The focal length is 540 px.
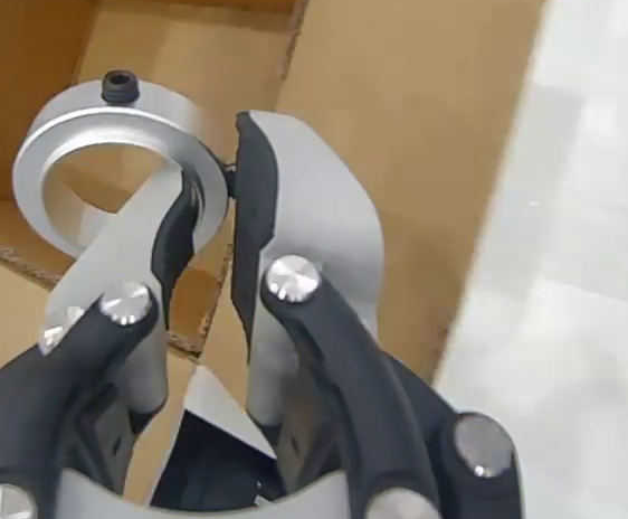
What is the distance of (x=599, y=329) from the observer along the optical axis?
0.354 metres

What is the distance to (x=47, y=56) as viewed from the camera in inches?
17.12

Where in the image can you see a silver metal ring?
(120, 154)

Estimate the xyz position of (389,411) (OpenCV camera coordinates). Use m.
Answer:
(0.009, 0.019, 0.074)

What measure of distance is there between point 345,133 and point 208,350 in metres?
0.122

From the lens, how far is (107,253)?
0.331 ft

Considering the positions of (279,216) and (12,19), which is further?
(12,19)

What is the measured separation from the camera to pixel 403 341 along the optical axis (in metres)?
0.171

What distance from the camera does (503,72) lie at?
15.2 cm

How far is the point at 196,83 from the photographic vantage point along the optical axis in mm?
429

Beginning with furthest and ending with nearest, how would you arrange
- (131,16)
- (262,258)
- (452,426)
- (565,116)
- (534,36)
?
1. (131,16)
2. (565,116)
3. (534,36)
4. (262,258)
5. (452,426)

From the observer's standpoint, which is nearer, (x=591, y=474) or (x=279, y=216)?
(x=279, y=216)

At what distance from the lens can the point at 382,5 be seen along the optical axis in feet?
0.633

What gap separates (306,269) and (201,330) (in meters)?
0.203

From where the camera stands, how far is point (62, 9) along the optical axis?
43.0cm

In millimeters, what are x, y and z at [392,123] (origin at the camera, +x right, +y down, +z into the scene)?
(26, -45, 183)

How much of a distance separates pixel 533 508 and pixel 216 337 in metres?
0.240

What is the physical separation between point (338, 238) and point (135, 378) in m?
0.044
